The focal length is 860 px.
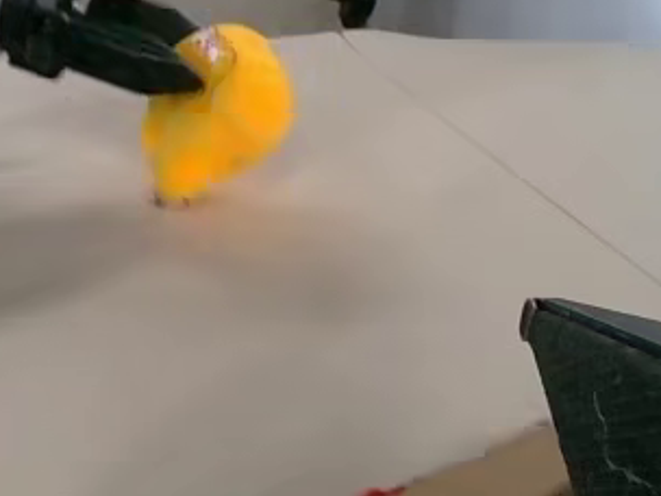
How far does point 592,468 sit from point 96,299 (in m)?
0.313

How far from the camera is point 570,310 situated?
0.327ft

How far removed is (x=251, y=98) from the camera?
0.419 meters

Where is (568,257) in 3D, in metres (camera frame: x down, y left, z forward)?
(0.006, -0.127, 0.493)

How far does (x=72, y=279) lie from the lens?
387mm

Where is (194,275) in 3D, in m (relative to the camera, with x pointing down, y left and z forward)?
(0.013, 0.065, 0.406)

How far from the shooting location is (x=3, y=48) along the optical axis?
0.401 m

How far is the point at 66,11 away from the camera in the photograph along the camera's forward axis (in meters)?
0.396

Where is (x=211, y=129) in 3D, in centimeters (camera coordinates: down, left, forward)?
(-5.8, 5.9, 42.0)

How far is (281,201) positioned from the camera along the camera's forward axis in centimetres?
49.1

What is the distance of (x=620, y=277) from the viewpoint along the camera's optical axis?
48.2 cm

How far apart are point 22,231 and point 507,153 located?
345 mm

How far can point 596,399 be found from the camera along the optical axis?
0.303ft

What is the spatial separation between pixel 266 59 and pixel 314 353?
0.504 ft

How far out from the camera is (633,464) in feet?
0.277
